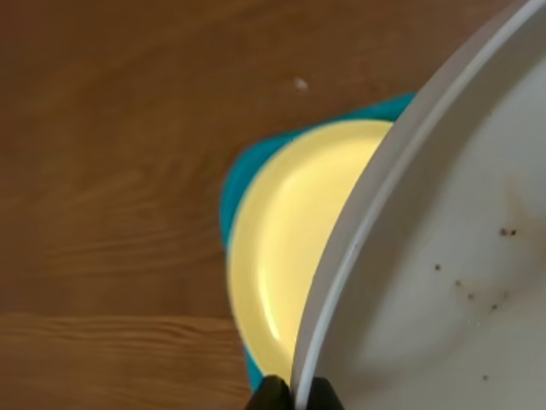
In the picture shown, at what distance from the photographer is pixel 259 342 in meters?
0.34

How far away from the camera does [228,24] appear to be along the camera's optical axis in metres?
0.36

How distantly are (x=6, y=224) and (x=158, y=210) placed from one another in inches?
9.12

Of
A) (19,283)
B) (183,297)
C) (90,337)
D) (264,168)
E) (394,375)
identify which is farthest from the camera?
(19,283)

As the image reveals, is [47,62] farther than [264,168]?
Yes

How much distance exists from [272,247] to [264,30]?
0.479 ft

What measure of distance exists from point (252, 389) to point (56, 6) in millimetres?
377

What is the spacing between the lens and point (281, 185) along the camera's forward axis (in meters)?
0.32

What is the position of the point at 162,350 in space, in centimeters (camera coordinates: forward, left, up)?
(41.9, 9.2, -12.1)

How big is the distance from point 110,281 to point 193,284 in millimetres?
99

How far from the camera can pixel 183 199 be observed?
39.5 centimetres

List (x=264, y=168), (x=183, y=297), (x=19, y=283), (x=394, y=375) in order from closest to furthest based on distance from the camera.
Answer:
(x=394, y=375)
(x=264, y=168)
(x=183, y=297)
(x=19, y=283)

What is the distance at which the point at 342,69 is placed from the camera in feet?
1.02

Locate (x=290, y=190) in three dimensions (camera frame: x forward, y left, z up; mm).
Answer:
(317, -12, 9)

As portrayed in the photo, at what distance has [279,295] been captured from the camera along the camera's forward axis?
0.34 metres

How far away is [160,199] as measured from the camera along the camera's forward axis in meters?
0.41

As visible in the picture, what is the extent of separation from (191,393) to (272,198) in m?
0.19

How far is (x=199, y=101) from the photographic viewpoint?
1.248 ft

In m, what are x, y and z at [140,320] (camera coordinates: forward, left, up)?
(0.433, 0.113, -0.099)

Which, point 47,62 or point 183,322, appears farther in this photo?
point 47,62

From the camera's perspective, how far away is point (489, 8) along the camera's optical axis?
26.2 centimetres

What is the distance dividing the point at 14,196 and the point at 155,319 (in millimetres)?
225

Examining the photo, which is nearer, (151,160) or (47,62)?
(151,160)
